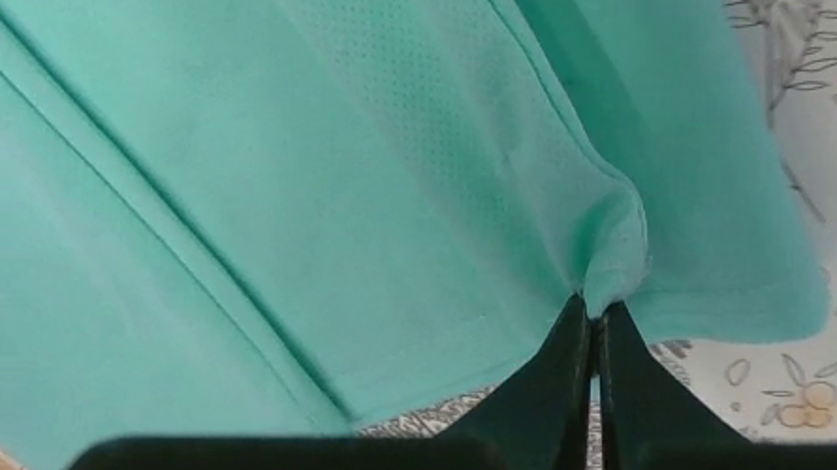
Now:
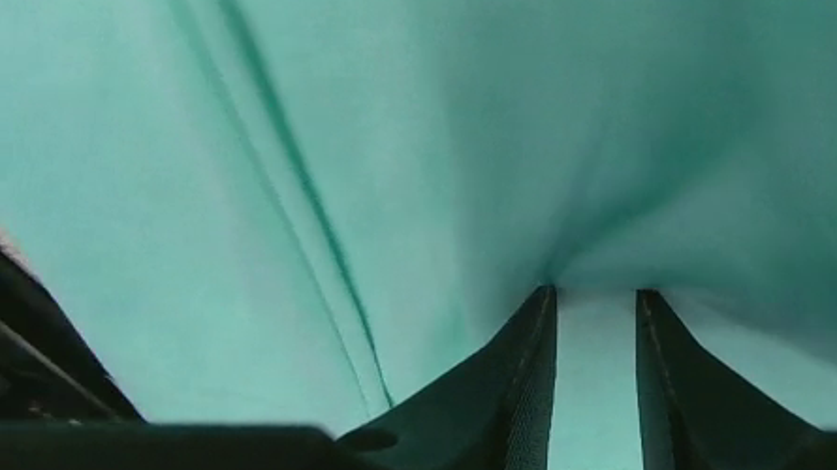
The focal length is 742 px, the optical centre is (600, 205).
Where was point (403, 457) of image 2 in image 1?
on the gripper
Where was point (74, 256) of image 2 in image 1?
out of view
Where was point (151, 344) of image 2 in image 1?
out of view
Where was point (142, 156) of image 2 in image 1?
out of view
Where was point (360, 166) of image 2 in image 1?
out of view
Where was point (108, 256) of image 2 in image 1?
out of view
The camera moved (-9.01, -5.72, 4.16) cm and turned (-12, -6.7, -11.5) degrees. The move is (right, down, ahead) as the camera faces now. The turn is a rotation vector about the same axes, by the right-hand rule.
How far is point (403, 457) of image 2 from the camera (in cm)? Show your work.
Same point in image 1: it moves with the camera, so can't triangulate
Depth by eye ≈ 6.8 cm
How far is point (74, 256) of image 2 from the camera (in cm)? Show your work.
Same point in image 1: out of view, so can't triangulate
Depth by eye ≈ 19.1 cm
